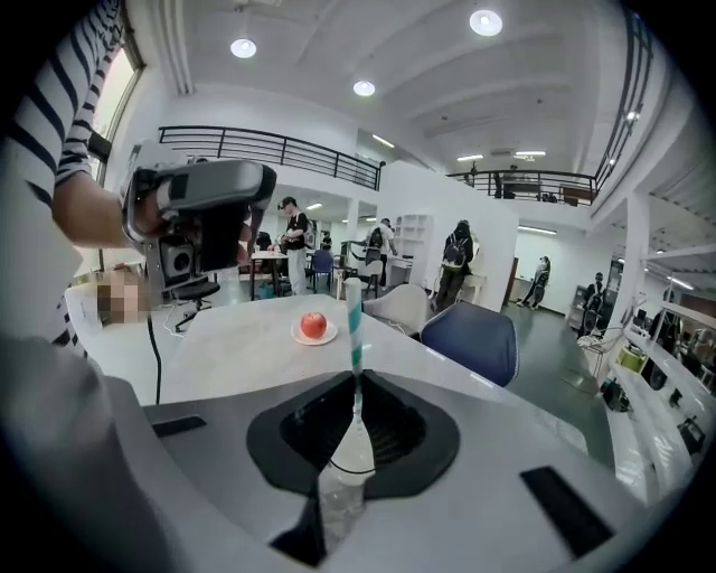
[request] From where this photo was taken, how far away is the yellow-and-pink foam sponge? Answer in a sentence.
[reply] The camera can't see the yellow-and-pink foam sponge from here.
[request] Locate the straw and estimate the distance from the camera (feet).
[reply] (352,319), 0.3 feet
